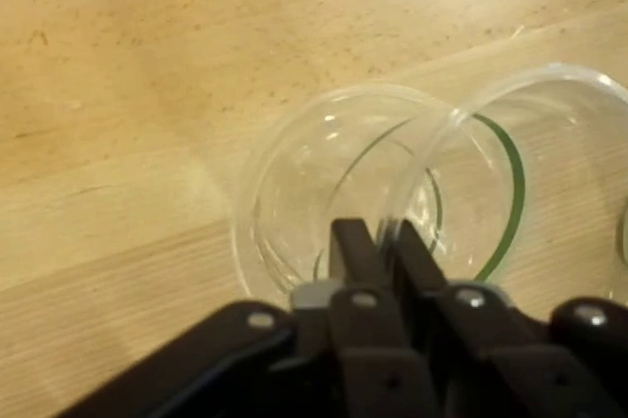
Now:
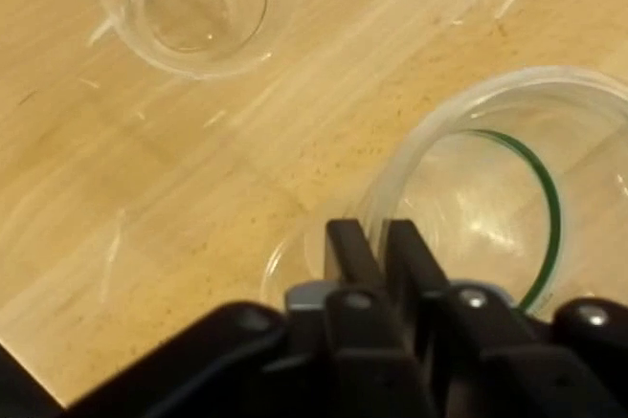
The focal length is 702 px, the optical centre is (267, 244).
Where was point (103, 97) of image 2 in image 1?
out of view
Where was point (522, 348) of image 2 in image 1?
on the gripper
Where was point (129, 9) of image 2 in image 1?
out of view
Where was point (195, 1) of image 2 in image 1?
out of view
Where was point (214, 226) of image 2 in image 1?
out of view
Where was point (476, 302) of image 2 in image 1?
on the gripper
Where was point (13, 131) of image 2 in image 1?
out of view
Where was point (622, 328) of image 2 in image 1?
on the gripper
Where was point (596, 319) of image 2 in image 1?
on the gripper
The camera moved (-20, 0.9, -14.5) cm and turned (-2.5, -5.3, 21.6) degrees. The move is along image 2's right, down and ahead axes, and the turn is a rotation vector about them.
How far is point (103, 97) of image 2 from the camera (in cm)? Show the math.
In image 1: out of view, so can't triangulate
Estimated depth ≈ 42.2 cm
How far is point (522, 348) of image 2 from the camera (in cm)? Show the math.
In image 1: it moves with the camera, so can't triangulate
Estimated depth ≈ 10.5 cm
